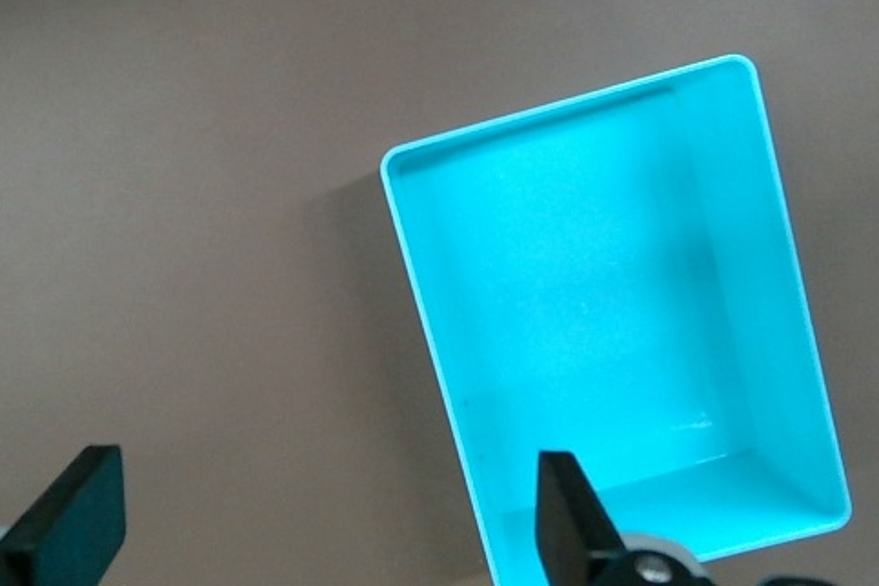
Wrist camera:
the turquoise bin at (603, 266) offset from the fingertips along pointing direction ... 37.8 cm
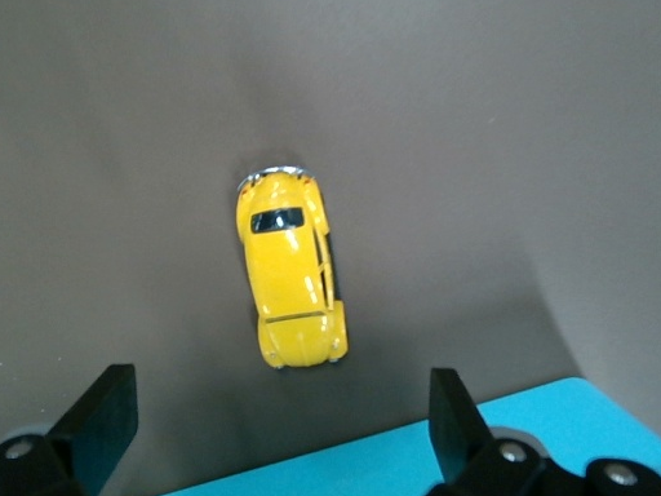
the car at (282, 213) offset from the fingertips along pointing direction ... 8.8 cm
